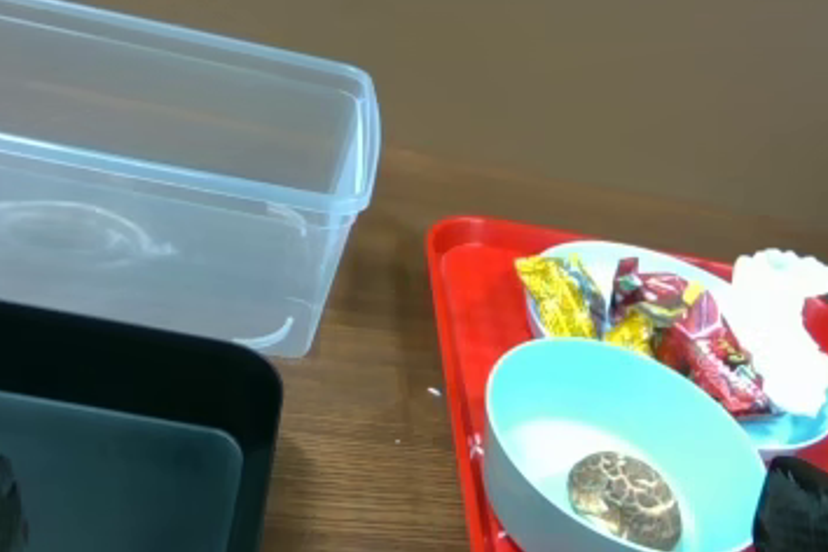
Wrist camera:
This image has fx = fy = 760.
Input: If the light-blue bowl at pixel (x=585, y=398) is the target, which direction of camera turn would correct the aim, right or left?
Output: right
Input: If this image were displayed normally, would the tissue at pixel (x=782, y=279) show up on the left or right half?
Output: right
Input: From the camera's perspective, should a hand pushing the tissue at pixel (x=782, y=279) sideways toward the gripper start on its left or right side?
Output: right
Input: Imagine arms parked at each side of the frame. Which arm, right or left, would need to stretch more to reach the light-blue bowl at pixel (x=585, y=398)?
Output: left
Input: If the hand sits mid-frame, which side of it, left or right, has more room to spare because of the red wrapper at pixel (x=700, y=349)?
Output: left
